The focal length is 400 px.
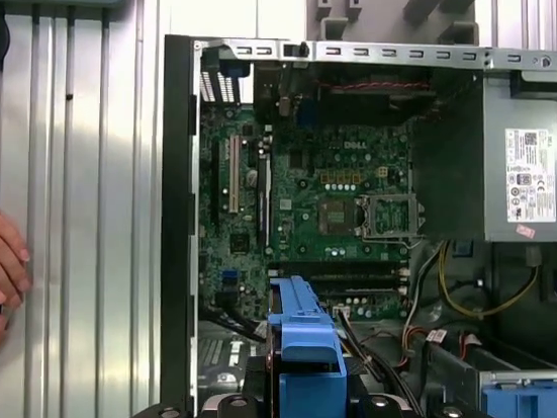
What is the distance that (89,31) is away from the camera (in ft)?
1.566

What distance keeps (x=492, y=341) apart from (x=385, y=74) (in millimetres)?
305

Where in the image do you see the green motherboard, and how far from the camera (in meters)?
[308, 197], 0.463 meters

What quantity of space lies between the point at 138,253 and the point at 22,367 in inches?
7.30

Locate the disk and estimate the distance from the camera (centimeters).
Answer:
(305, 332), 13.2 centimeters

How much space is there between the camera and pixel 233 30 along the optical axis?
19.22 inches

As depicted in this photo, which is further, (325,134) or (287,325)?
(325,134)

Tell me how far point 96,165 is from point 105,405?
10.98 inches

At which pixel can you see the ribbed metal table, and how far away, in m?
(87, 228), 0.464 m

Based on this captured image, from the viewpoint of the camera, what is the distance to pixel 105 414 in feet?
1.481

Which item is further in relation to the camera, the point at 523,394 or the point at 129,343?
the point at 129,343

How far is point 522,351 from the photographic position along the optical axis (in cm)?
39.1

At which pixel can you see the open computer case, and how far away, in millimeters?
(179,228), 296 millimeters

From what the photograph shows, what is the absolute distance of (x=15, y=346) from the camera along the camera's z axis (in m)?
0.450

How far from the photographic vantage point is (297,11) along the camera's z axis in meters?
0.493

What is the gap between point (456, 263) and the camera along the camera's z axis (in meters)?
0.479

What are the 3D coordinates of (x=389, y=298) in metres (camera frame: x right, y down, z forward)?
(0.129, 0.103, 0.462)

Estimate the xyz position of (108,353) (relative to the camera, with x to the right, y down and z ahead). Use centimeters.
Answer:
(-19.7, 16.8, 45.6)

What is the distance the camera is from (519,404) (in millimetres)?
310

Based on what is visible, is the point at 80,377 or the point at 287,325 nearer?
the point at 287,325

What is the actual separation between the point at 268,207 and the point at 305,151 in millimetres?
109
